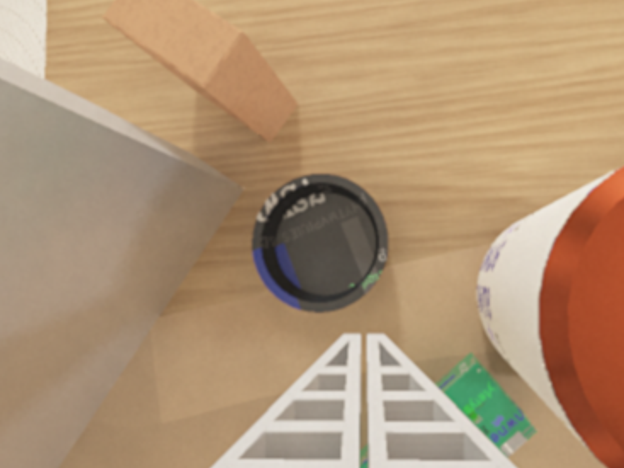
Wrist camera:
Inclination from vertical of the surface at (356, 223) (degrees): 90
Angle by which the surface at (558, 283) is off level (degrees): 45
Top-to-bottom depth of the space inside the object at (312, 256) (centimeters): 1.3
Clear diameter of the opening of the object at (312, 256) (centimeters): 4.7
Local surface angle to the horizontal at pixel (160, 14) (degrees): 0
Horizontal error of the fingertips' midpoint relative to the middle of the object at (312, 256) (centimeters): 4.1
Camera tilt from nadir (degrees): 13
